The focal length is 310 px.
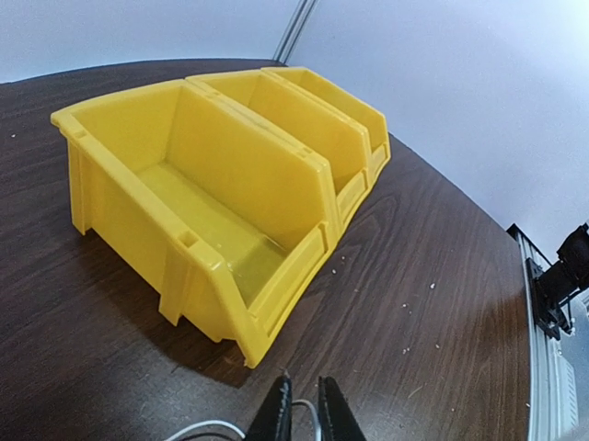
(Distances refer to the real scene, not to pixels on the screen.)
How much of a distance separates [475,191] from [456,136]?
0.434 ft

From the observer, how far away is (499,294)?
0.365 m

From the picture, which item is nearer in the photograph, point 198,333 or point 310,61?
point 198,333

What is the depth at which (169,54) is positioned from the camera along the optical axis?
18.24 inches

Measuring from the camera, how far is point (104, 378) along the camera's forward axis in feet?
0.419

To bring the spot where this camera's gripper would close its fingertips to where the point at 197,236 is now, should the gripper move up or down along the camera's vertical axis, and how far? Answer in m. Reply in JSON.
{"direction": "up", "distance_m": 0.050}

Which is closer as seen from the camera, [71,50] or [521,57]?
[71,50]

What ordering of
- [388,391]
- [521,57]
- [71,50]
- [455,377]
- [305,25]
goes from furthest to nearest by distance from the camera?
[305,25] → [521,57] → [71,50] → [455,377] → [388,391]

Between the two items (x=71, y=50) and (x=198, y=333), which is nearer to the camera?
(x=198, y=333)

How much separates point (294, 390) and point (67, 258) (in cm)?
16.8

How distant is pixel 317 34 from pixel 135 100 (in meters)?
0.638

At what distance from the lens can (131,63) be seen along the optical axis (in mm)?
375

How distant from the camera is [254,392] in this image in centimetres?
16.2

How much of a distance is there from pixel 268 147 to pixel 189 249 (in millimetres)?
115

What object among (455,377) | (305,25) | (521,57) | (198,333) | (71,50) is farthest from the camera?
(305,25)

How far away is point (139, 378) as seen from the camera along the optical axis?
5.42 inches

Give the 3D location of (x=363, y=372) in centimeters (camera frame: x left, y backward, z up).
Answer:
(-4.4, -20.1, -10.2)

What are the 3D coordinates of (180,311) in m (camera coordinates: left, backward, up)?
(0.067, -0.157, -0.045)

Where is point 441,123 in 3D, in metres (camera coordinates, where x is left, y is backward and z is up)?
(-0.305, -0.607, 0.234)

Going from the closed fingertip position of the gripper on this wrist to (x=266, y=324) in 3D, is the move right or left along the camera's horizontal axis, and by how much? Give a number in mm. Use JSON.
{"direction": "left", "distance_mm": 20}

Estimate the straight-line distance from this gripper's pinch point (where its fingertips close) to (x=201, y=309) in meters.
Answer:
0.080

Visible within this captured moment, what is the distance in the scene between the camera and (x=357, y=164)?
0.316m

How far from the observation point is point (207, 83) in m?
0.239

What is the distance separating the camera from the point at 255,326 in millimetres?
143

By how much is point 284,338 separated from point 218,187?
13.1cm

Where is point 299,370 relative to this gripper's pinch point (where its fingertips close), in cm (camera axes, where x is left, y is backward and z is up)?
(0.3, -9.1, -3.7)

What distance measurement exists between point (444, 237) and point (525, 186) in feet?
1.152
